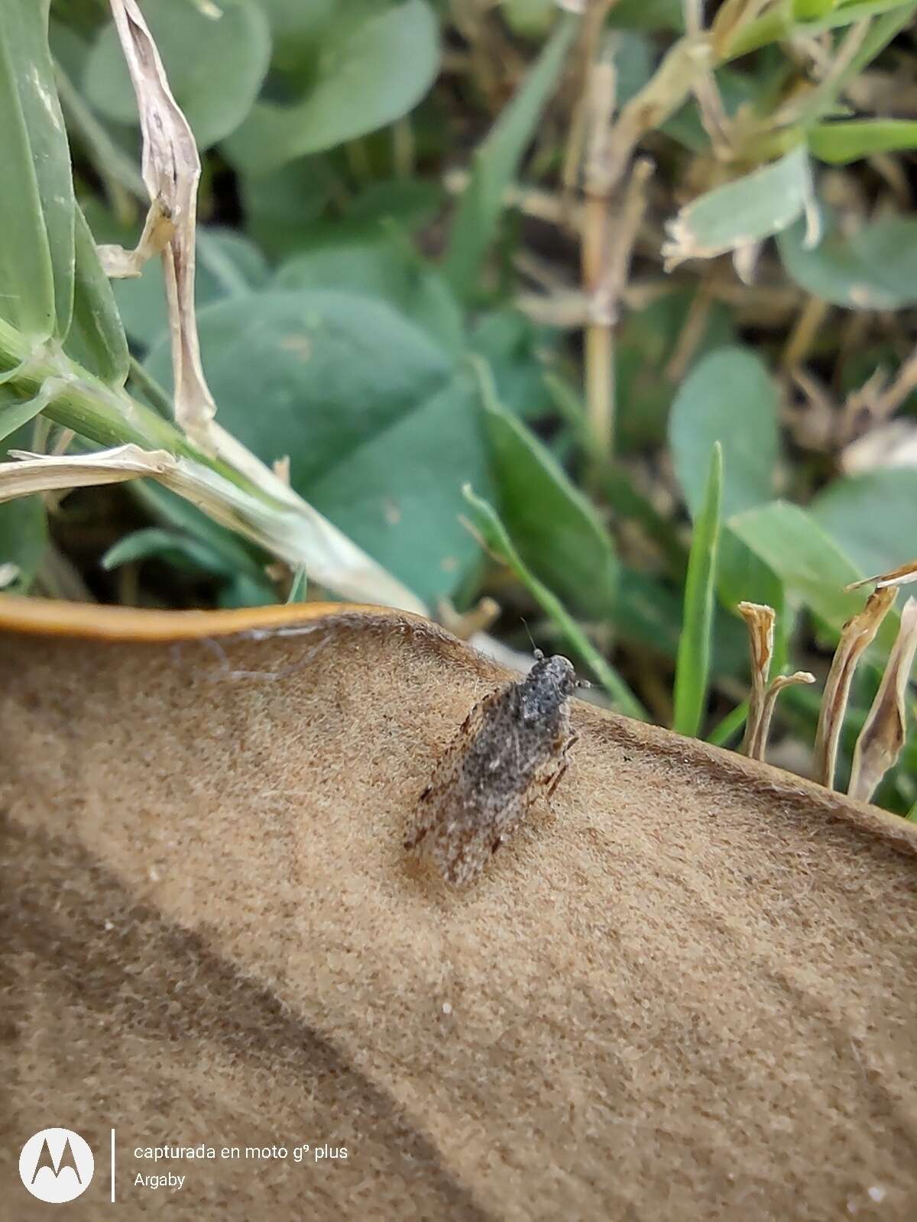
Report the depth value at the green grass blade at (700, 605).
Around 75mm

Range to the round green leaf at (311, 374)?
Around 84mm

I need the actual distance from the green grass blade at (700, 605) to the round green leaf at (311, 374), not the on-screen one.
Around 27mm

